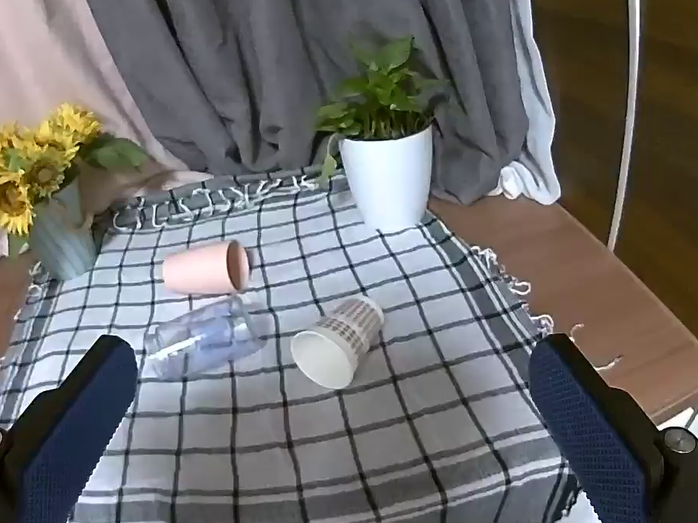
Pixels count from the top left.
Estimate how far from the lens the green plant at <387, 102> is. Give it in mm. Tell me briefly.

The green plant at <387, 102> sits 614 mm from the camera.

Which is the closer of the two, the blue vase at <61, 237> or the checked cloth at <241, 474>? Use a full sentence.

The blue vase at <61, 237> and the checked cloth at <241, 474> differ in depth, and the closer of them is the checked cloth.

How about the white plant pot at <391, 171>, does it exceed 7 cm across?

Yes.

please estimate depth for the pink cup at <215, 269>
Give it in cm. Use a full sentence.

In camera coordinates, the pink cup at <215, 269> has a depth of 60.0 cm.

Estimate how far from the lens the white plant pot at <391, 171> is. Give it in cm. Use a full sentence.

Looking through the camera, the white plant pot at <391, 171> is about 65.6 cm away.

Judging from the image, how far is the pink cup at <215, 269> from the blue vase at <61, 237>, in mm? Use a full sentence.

In the real scene, the pink cup at <215, 269> and the blue vase at <61, 237> are separated by 299 mm, point to point.

